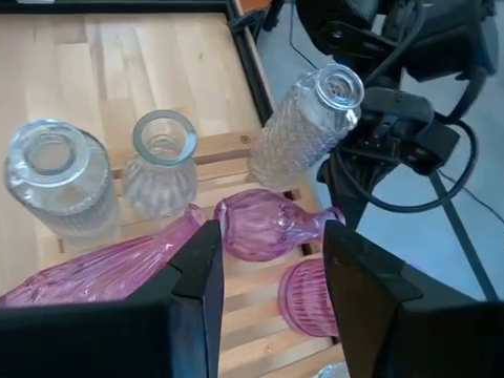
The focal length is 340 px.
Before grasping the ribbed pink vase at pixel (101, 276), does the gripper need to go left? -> Yes
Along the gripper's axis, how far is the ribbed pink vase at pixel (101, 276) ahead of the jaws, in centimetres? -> Approx. 13 centimetres.
